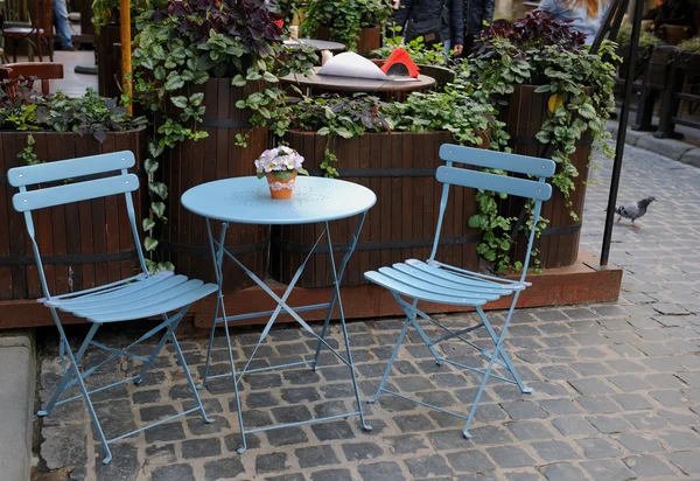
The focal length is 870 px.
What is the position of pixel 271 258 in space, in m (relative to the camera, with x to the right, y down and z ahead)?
(-0.46, 0.11, 5.09)

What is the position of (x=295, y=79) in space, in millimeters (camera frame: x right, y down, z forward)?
(-347, -1027, 5543)

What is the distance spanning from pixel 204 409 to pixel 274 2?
556cm

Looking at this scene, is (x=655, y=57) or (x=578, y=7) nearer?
(x=578, y=7)

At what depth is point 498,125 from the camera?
5262mm

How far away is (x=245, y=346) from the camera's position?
188 inches

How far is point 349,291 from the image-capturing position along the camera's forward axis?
5070mm

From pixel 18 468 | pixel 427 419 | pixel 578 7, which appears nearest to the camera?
pixel 18 468

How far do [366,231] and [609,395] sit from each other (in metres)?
1.61

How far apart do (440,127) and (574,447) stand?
2055 millimetres

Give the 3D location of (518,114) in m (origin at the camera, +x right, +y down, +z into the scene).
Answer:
(1.04, -0.77, 5.34)

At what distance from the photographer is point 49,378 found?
169 inches

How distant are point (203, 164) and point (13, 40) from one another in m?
7.85

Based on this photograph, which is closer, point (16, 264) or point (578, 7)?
point (16, 264)

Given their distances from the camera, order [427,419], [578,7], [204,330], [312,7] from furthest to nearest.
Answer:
[312,7] > [578,7] > [204,330] > [427,419]

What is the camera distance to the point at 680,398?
436 cm

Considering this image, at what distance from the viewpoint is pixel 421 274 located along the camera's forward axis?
4.25 meters

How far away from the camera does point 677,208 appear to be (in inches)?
318

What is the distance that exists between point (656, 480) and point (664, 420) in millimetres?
556

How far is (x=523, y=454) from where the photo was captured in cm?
378

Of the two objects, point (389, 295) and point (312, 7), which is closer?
point (389, 295)

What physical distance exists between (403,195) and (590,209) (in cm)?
342

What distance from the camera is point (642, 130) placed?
1185 centimetres
